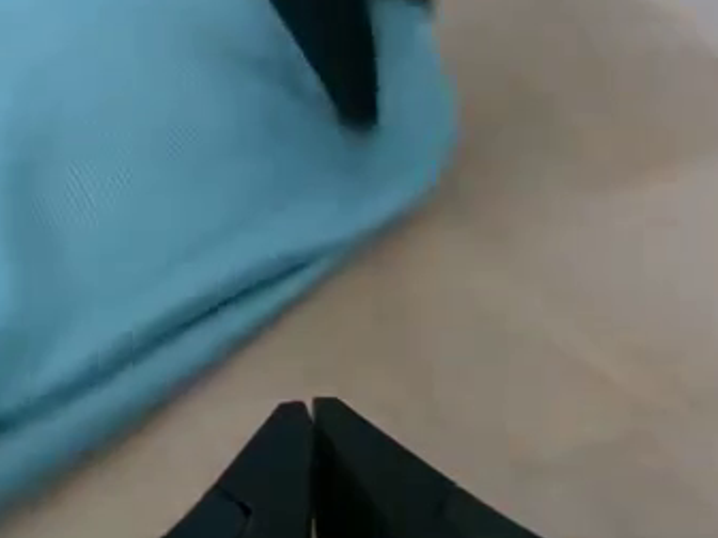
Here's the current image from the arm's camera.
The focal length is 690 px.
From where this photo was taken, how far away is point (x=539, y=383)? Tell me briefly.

Maybe 12.6 cm.

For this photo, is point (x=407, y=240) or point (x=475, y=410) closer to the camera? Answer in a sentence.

Point (x=475, y=410) sits closer.

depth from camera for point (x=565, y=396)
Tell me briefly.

Approximately 12.4 cm.

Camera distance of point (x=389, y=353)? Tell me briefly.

Depth: 13.0 cm.

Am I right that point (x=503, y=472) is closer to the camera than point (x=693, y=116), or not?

yes

